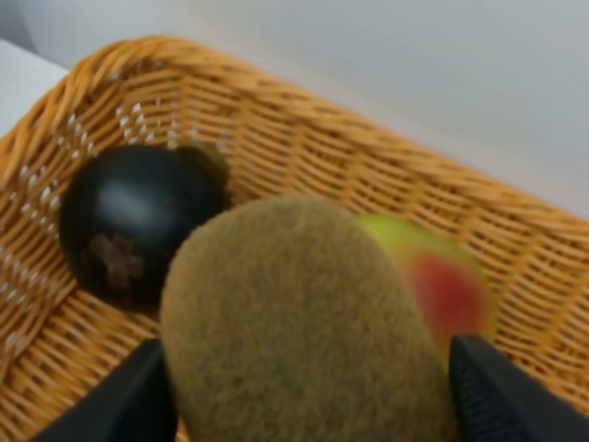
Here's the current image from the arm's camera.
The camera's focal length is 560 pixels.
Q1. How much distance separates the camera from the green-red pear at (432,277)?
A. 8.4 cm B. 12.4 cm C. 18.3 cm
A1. C

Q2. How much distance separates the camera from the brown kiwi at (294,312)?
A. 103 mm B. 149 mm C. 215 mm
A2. A

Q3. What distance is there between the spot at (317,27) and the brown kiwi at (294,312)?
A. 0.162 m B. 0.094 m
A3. A

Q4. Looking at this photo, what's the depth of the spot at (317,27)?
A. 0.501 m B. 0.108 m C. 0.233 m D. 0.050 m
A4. C

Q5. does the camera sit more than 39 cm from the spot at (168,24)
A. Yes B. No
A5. B

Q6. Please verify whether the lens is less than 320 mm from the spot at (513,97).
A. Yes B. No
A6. A

